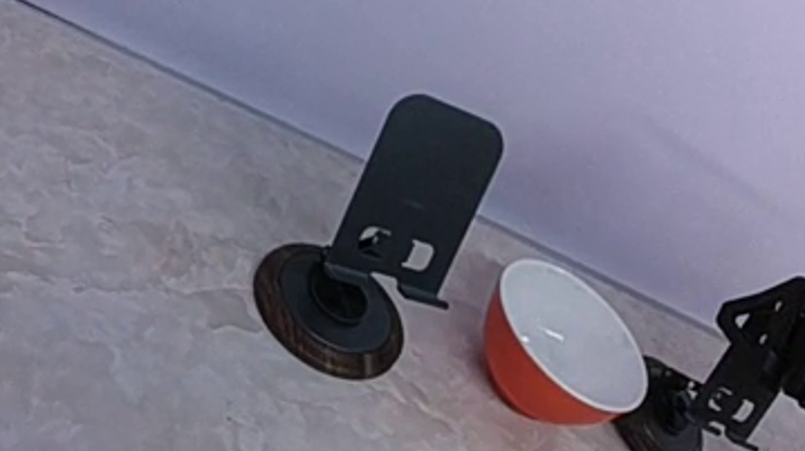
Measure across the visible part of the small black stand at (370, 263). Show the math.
Actual size ≈ 15.3 cm
Opposite edges: (293, 354), (490, 124)
Apparent size = √((490 − 293)² + (354 − 124)²) = 303 px
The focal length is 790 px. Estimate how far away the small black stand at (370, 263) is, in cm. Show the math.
Distance = focal length × actual size ÷ apparent size = 790 × 15.3 ÷ 303 = 39.9 cm
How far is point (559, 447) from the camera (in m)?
0.458
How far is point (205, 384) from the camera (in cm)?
35.5
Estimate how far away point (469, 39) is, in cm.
57.0
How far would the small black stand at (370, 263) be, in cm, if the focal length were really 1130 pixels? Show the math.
Distance = focal length × actual size ÷ apparent size = 1130 × 15.3 ÷ 303 = 57.1 cm
